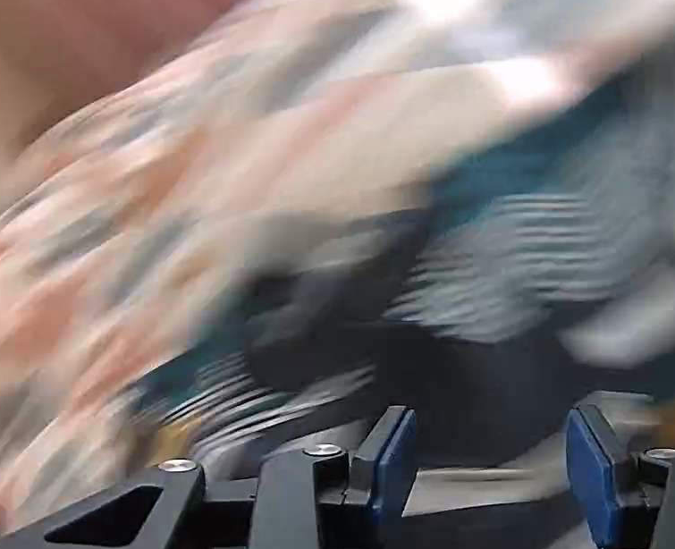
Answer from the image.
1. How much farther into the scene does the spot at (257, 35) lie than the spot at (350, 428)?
about 66.4 centimetres
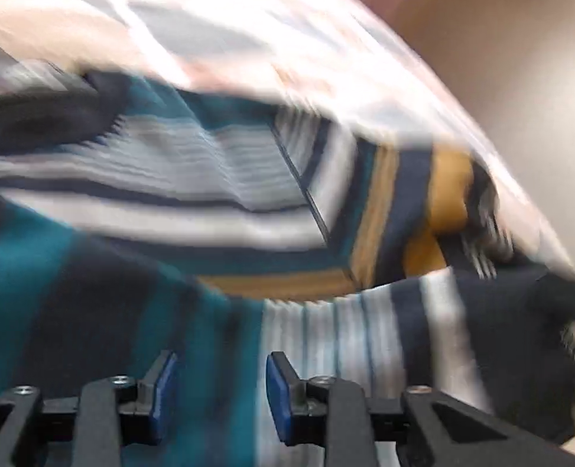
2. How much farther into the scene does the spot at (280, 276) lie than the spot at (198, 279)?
about 3.1 centimetres
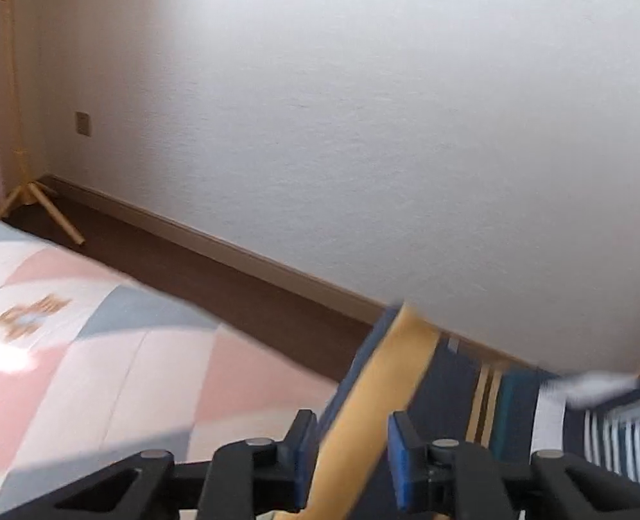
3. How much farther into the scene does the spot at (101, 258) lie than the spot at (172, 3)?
about 29.0 centimetres
